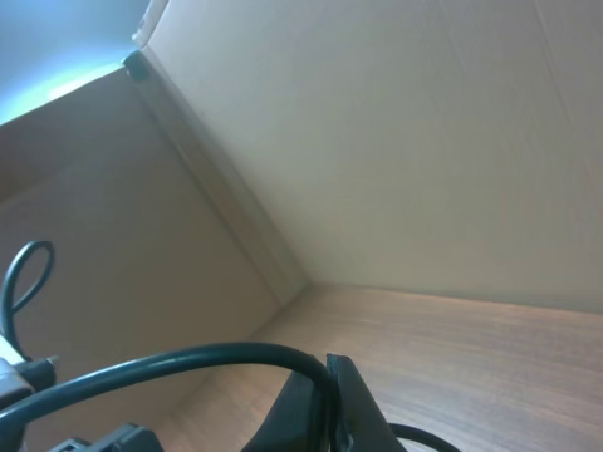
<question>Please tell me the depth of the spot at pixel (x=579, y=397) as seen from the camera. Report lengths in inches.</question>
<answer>It's about 17.5 inches away.</answer>
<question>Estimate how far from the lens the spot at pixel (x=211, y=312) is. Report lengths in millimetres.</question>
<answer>Estimated at 1054 millimetres.</answer>
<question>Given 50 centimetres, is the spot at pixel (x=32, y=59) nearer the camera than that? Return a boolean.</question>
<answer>False</answer>
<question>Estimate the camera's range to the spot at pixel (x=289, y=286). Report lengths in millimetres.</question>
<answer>The camera is 1152 millimetres from the spot at pixel (x=289, y=286).</answer>
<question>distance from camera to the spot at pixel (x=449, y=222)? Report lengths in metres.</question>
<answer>That's 0.647 metres.</answer>
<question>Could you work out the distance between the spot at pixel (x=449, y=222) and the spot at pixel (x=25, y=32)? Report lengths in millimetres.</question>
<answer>Estimated: 1006 millimetres.</answer>
